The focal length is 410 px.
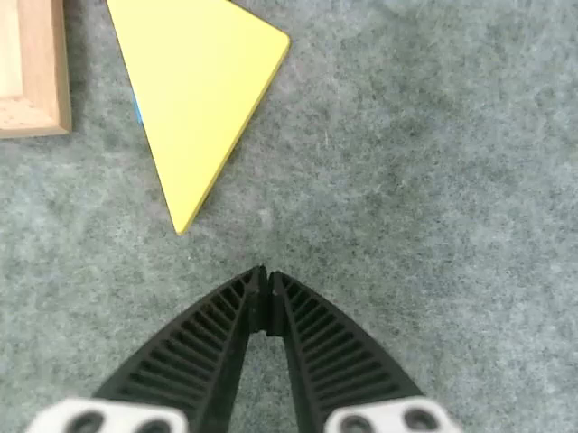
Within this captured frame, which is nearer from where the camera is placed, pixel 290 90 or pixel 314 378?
pixel 314 378

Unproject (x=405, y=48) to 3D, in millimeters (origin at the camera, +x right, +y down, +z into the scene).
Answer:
(39, -61, 147)

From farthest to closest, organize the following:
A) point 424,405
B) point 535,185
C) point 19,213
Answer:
point 535,185
point 19,213
point 424,405

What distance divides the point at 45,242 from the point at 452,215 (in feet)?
0.441

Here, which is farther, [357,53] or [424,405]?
[357,53]

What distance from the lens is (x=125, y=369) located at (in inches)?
3.23

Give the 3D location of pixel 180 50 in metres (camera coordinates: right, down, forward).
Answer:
(-0.037, -0.052, 0.128)

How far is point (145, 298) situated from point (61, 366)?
0.104 feet

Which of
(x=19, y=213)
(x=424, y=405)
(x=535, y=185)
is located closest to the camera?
(x=424, y=405)

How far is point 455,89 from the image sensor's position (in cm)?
14.9

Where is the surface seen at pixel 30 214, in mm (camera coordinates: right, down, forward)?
(-83, -1, 127)

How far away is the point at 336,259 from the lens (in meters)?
0.138

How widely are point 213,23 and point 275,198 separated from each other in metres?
0.059

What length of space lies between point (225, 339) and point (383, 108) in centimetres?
9.5

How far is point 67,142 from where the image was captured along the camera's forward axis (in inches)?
5.11

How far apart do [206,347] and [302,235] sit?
0.056 m

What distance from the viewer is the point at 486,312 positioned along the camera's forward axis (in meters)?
0.145

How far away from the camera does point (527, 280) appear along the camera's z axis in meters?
0.148

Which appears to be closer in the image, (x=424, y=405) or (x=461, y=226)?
(x=424, y=405)

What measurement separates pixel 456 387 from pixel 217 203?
10.4 centimetres

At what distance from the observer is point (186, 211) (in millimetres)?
124

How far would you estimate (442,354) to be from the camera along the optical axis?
14.2 cm

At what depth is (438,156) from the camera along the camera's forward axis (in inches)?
5.74
